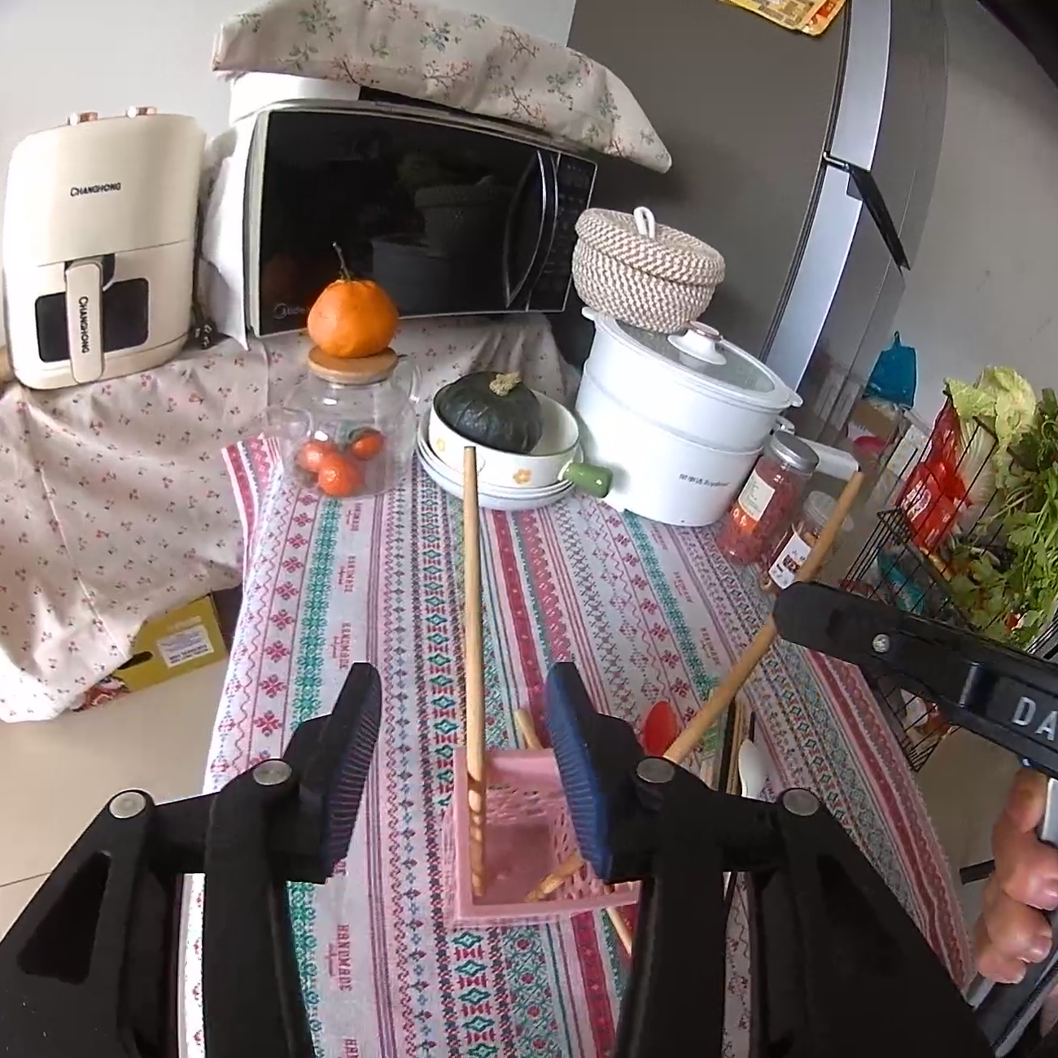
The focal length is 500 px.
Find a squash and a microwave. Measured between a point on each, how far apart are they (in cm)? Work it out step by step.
Squash: at (491, 409), depth ~ 45.3 cm
Microwave: at (451, 207), depth ~ 48.6 cm
Offset across the image ~ 27.2 cm
Depth offset = 48.6 - 45.3 = 3.3 cm
Distance = sqrt(offset across the image**2 + depth offset**2) = sqrt(27.2**2 + 3.3**2) = 27.4 cm
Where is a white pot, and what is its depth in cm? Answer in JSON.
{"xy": [691, 383], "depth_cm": 40.7}
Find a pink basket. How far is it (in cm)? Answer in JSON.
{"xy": [528, 824], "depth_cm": 27.3}
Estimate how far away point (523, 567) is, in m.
0.450
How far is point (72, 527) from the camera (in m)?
0.459
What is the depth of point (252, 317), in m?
0.443
